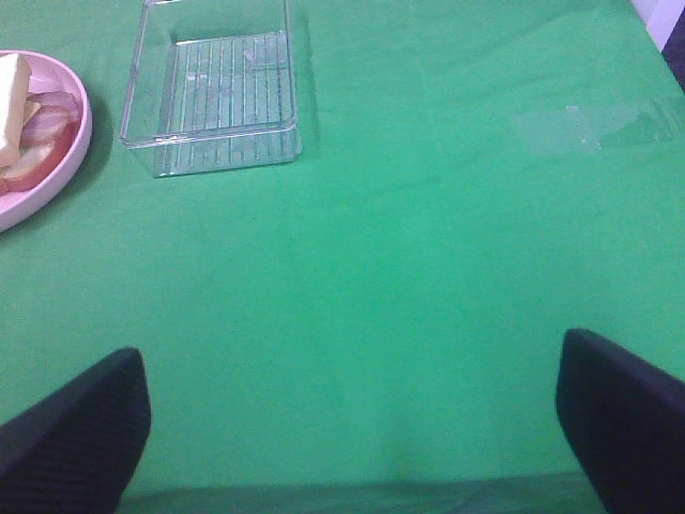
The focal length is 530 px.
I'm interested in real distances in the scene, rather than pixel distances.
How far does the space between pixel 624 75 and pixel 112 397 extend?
1.571 feet

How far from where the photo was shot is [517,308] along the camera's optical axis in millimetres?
344

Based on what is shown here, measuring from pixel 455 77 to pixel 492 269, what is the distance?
0.628 feet

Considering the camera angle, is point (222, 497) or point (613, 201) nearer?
point (222, 497)

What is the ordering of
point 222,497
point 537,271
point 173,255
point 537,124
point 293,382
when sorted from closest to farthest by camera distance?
point 222,497
point 293,382
point 537,271
point 173,255
point 537,124

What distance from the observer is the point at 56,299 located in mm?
371

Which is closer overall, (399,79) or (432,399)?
(432,399)

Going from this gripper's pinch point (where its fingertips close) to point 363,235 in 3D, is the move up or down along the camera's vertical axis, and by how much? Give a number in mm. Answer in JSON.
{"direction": "up", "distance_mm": 33}

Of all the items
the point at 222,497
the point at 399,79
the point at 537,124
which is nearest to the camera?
the point at 222,497

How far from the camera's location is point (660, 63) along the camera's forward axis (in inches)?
18.07

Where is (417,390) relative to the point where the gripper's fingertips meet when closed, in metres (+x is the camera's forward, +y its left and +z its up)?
(0.200, -0.045, -0.060)

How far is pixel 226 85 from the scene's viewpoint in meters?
0.48

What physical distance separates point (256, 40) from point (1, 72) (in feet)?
0.71

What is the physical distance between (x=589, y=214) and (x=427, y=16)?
0.25 metres

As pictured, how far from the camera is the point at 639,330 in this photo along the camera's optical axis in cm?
33.2

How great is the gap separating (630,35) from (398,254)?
309 mm

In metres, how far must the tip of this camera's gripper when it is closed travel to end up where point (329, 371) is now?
0.22

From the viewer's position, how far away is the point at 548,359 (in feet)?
1.07

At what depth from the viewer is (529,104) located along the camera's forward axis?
0.44 meters

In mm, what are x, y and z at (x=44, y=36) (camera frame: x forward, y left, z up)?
(533, 294, 198)

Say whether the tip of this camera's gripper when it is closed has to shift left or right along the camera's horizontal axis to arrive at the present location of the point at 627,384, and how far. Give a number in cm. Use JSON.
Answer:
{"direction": "right", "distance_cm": 4.9}

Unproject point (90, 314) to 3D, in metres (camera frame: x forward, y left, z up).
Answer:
(0.363, 0.170, -0.051)

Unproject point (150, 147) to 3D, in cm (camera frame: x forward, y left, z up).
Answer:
(39.7, 14.2, 6.7)

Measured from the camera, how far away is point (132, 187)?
16.57 inches

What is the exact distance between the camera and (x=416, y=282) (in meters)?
0.36

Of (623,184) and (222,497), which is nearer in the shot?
(222,497)

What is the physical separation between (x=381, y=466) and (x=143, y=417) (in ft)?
0.69
